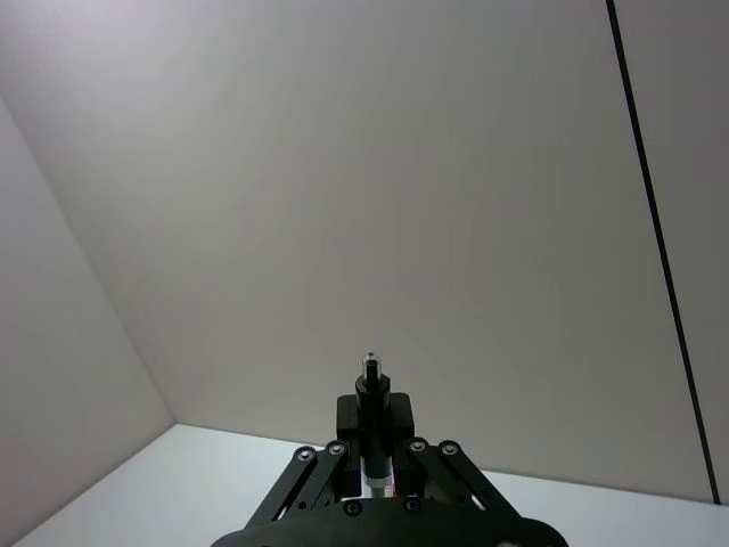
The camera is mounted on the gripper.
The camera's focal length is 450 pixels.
Input: What's the distance from my viewpoint to point [56, 138]? Tell me briefly.
Output: From where the picture was taken, point [56, 138] is about 78 centimeters away.
Input: What's the distance from my viewpoint to point [19, 149]? Tell me briefly.
Output: From where the picture was taken, point [19, 149] is about 81 centimeters away.
Input: What's the distance from my viewpoint to point [340, 47]? Tell me briefly.
Output: From where the picture was taken, point [340, 47] is about 42 centimeters away.
